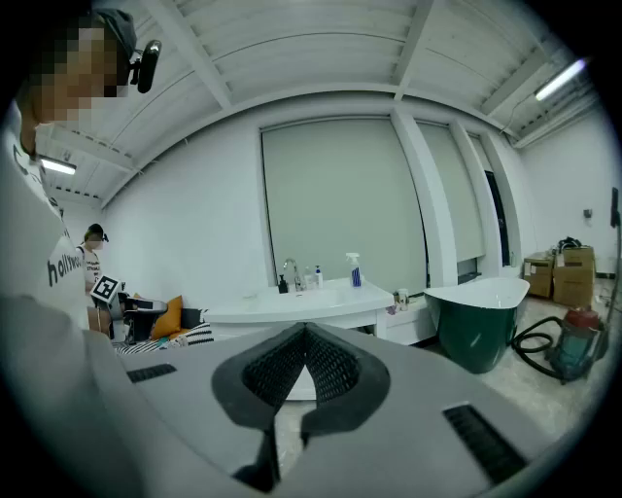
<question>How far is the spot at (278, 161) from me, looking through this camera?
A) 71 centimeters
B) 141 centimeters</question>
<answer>B</answer>
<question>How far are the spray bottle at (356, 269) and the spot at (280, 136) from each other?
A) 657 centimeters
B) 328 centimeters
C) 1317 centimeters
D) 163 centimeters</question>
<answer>D</answer>
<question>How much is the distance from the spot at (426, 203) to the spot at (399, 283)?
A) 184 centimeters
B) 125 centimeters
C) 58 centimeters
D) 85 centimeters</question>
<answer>D</answer>
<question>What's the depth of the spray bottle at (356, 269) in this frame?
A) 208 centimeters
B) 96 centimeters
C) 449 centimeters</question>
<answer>B</answer>
